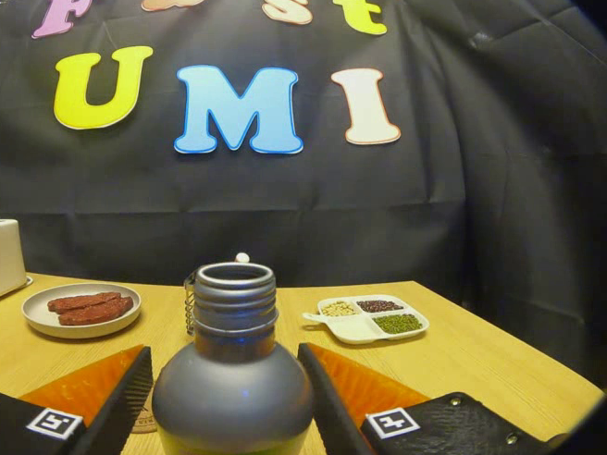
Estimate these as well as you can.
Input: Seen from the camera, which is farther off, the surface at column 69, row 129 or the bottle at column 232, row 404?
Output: surface at column 69, row 129
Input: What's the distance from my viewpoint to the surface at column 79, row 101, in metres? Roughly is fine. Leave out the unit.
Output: 0.61
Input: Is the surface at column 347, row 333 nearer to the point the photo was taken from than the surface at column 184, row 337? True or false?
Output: False.
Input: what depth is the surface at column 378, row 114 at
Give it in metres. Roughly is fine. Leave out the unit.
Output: 0.79
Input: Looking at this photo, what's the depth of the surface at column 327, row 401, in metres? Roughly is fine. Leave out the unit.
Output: 0.10
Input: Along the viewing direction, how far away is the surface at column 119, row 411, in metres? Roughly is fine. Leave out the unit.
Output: 0.08
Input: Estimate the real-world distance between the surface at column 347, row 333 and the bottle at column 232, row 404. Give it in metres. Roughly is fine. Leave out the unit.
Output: 0.33
